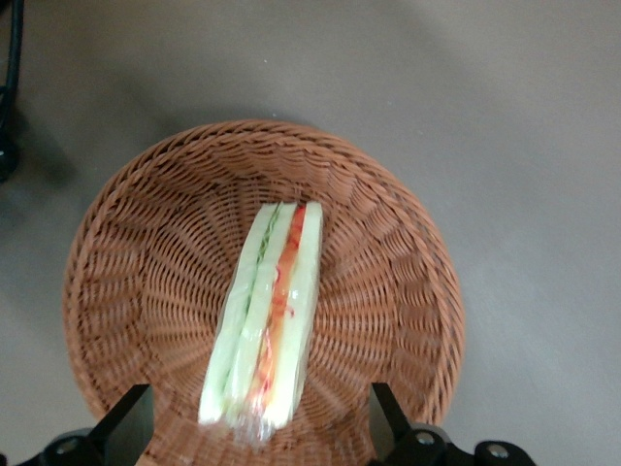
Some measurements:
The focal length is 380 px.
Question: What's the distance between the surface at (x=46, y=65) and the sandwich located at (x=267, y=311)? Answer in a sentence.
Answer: Measured in 3D, the distance from the surface at (x=46, y=65) to the sandwich located at (x=267, y=311) is 29.1cm.

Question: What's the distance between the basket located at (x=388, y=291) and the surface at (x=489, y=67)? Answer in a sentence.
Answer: Measured in 3D, the distance from the basket located at (x=388, y=291) to the surface at (x=489, y=67) is 18.4cm.

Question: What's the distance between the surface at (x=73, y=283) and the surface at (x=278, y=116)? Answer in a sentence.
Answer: Measured in 3D, the distance from the surface at (x=73, y=283) to the surface at (x=278, y=116) is 20.3cm.

